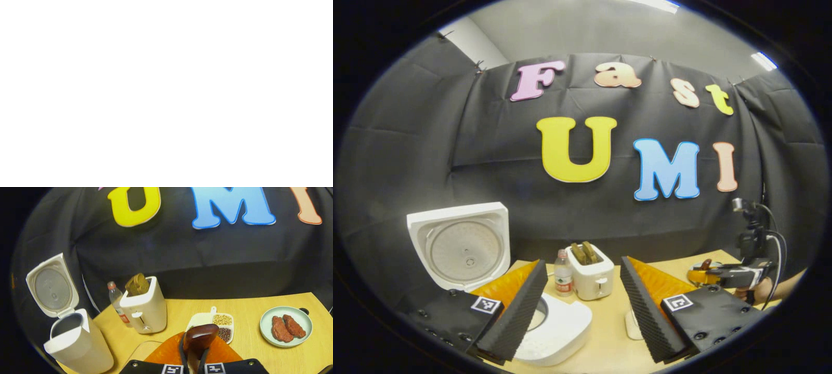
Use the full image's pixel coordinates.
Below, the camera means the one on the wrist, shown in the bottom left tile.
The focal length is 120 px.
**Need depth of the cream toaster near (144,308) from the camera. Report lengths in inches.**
Depth: 14.6 inches.

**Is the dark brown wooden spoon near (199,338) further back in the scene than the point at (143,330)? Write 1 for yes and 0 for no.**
0

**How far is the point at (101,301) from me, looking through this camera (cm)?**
It's roughly 83.2 centimetres from the lens.

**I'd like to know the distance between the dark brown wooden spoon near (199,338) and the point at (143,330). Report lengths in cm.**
37.2 centimetres or so.

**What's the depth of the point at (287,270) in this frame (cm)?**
Its depth is about 31.2 centimetres.

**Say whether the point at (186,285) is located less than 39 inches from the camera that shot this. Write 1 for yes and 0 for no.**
1

